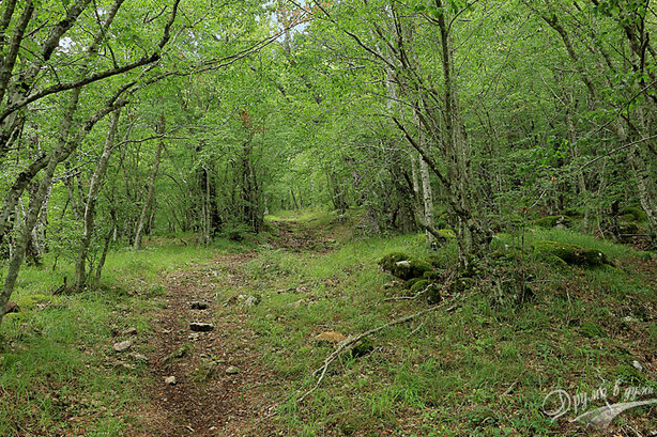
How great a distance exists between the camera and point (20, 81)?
4954 millimetres

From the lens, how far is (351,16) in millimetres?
7573

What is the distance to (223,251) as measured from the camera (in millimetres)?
17849

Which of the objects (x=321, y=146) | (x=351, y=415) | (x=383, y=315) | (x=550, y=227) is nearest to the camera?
(x=351, y=415)

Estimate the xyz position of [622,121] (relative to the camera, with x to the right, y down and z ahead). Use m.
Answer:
(7.83, -2.59, 9.37)

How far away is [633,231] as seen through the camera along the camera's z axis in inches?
544

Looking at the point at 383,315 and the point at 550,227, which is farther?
the point at 550,227

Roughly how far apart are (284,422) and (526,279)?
6.13 meters

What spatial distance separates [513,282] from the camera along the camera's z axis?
761 centimetres

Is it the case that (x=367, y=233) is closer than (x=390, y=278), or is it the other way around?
(x=390, y=278)

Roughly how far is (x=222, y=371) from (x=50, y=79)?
20.7 ft

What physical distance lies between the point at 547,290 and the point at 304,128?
7171 mm

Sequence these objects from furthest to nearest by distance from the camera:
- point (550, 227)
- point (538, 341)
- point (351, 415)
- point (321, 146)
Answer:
point (550, 227)
point (321, 146)
point (538, 341)
point (351, 415)

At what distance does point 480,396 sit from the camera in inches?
199

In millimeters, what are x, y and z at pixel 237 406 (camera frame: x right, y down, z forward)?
(-1490, 3070, 5780)

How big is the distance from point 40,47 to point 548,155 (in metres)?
7.62

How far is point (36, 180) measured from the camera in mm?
10913

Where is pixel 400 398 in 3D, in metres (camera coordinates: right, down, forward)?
(1.09, 2.72, 5.32)

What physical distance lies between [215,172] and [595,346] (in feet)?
58.1

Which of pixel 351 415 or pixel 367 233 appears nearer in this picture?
pixel 351 415

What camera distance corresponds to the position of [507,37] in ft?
30.9

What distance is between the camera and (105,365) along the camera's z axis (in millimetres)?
6200

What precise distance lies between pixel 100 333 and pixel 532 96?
15.1 m
